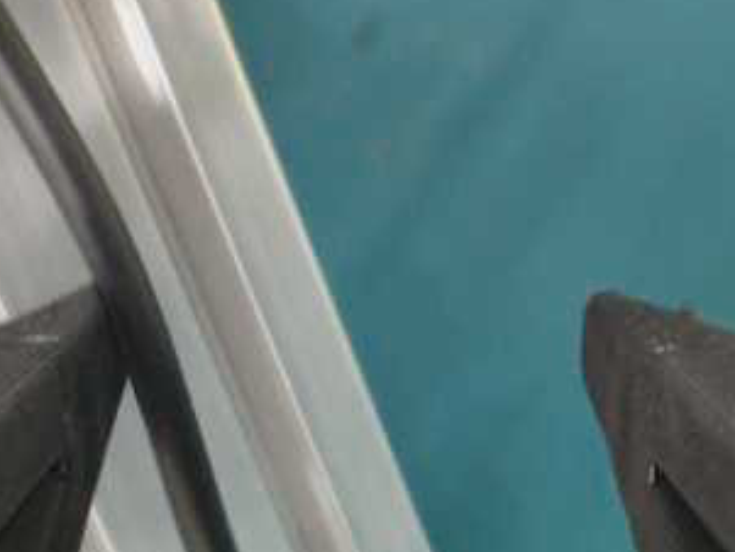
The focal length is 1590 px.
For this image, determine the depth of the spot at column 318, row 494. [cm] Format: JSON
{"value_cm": 21.9}
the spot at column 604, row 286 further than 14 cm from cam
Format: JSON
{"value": true}
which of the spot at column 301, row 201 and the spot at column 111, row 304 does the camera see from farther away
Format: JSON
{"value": "spot at column 301, row 201"}
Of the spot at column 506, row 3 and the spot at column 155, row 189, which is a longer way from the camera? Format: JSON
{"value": "spot at column 506, row 3"}
